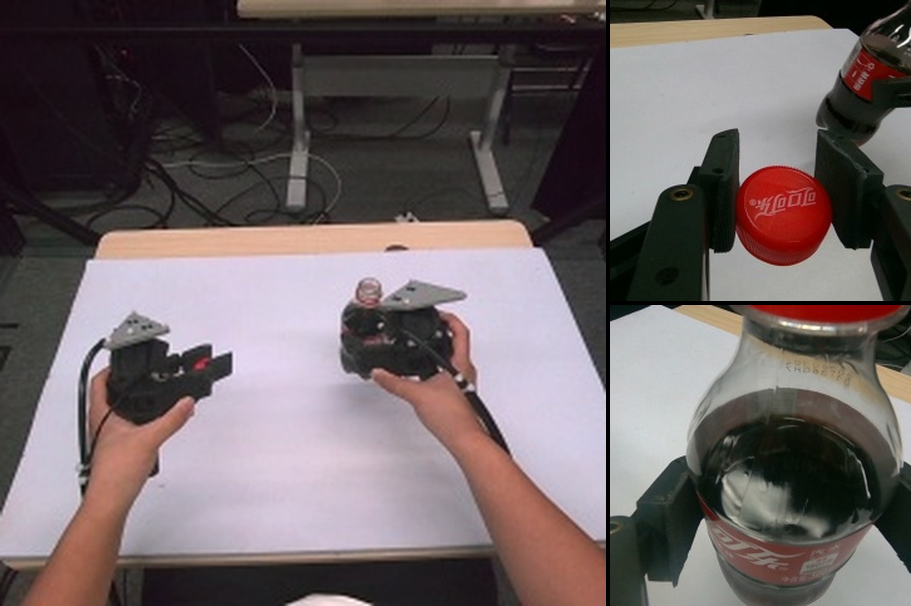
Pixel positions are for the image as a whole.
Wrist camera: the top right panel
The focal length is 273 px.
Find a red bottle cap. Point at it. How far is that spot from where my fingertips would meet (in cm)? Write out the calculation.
Where the fingertips would meet: pixel (784, 166), depth ~ 11.2 cm
Red bottle cap: pixel (782, 212), depth ~ 8.6 cm
Ahead = object depth - fingertip depth = 8.6 - 11.2 = -2.6 cm
Right of the fingertips ~ -0.3 cm
Down from the fingertips ~ 1.3 cm
Total distance = sqrt(ahead**2 + right**2 + down**2) = sqrt((-2.6)**2 + (-0.3)**2 + 1.3**2) = 2.9 cm
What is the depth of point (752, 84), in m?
0.393
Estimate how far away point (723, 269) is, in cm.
22.4
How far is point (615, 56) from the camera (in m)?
0.349
